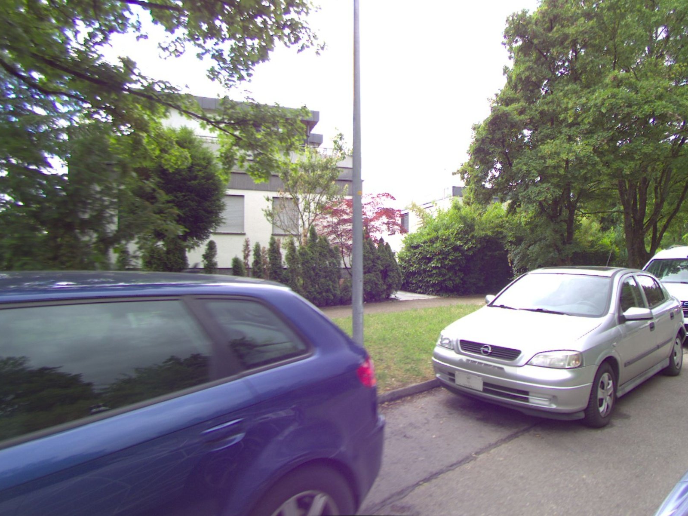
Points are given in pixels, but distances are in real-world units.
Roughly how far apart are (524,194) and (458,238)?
4.76 m

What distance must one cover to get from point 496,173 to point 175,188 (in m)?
9.65

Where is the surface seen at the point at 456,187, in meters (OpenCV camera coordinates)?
(6.61, -3.97, 24.52)

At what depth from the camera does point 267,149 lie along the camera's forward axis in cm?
649

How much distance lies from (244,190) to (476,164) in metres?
9.03

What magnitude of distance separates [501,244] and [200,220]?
13165 mm

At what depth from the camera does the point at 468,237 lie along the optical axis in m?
16.5

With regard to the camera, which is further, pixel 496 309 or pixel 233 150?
pixel 233 150

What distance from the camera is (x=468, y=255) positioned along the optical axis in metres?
16.3

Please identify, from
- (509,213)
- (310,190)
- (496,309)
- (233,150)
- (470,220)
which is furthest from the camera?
(310,190)

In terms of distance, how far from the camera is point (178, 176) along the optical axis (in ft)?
32.7

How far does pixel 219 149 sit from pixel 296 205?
7.71 m

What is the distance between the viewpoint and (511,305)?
491 cm

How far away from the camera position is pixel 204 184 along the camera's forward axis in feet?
33.8

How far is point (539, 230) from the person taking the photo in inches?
558

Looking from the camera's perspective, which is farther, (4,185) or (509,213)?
(509,213)

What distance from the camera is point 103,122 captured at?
3.42 m

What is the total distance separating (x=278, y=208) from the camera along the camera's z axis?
15.1 meters

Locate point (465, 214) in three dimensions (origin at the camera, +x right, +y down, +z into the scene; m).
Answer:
(4.81, -1.63, 16.57)

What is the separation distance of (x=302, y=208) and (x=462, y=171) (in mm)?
5415

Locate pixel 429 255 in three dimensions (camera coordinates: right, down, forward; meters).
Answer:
(3.29, -0.09, 16.18)

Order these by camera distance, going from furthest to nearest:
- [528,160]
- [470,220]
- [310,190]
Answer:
[310,190] > [470,220] > [528,160]
